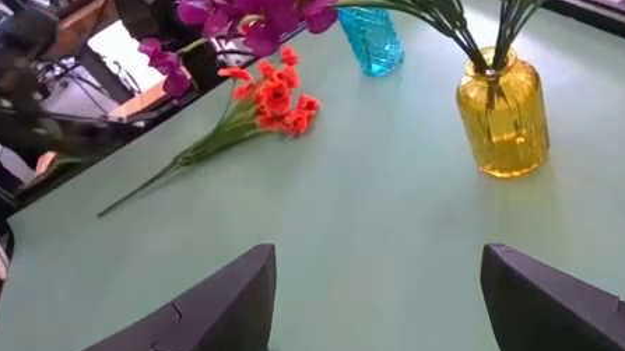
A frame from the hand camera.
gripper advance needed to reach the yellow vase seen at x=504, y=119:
23 cm
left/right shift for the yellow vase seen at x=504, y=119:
right by 10 cm
